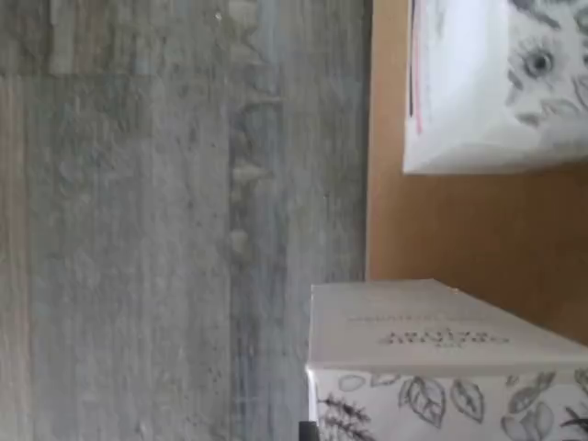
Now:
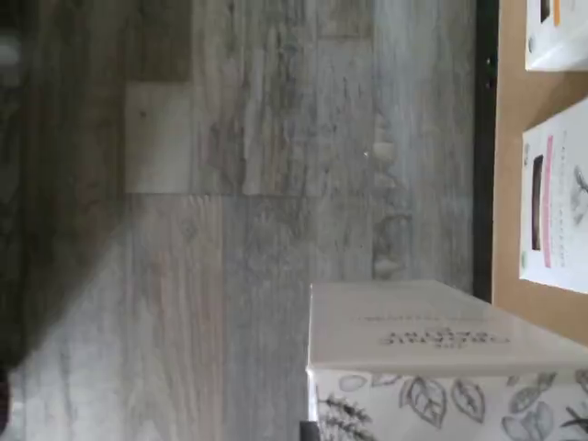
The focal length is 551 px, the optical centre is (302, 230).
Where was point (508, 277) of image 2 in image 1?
[389, 171]
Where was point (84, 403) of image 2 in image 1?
out of view
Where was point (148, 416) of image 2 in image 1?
out of view
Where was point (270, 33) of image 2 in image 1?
out of view
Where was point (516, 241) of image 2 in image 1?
[400, 118]
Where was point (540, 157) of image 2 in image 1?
out of view
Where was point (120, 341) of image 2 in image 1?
out of view
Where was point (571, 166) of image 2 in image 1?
out of view
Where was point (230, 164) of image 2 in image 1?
[32, 32]
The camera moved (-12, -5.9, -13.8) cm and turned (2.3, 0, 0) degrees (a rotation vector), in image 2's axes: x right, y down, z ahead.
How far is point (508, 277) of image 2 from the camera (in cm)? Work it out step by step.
Same point in image 1: (389, 171)
Lens distortion: small
Without the rotation = (389, 171) rotated by (-2.3, 0, 0) degrees = (389, 193)
Parallax in x = 389 − 508 = -119 px
Pixels from centre = 389 − 302 = 87 px
Depth = (focal length × move right − pixels from centre × move ahead) / parallax = (551 × (-12) − 87 × (-13.8)) / (-119) = (-6612 − (-1200.6)) / (-119) = -5411.4 / (-119) = 45.5 cm
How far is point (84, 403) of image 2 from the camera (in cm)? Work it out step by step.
Same point in image 1: out of view, so can't triangulate
Depth ≈ 54.0 cm
